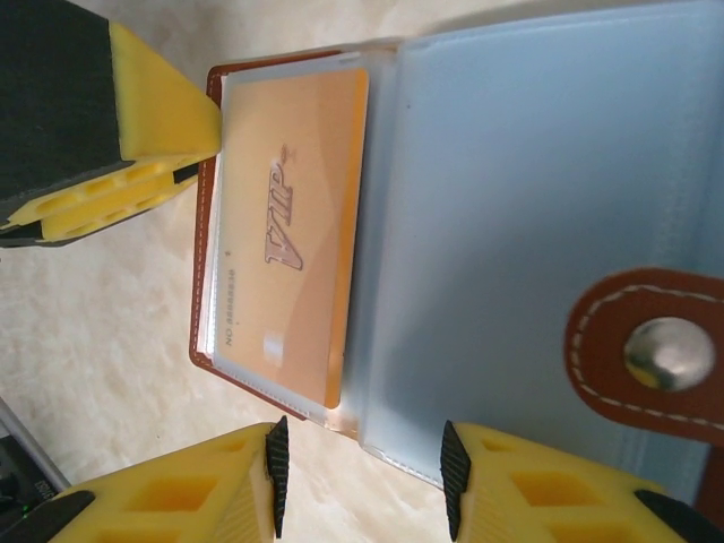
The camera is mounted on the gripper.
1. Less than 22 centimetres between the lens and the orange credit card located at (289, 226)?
Yes
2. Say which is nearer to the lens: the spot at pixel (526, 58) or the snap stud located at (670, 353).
The snap stud located at (670, 353)
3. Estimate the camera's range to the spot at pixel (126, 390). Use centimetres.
22.1 centimetres
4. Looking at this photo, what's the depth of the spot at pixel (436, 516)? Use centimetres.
11.7 centimetres
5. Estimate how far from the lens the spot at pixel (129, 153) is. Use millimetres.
111 millimetres
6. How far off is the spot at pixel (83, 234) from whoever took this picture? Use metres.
0.158 metres
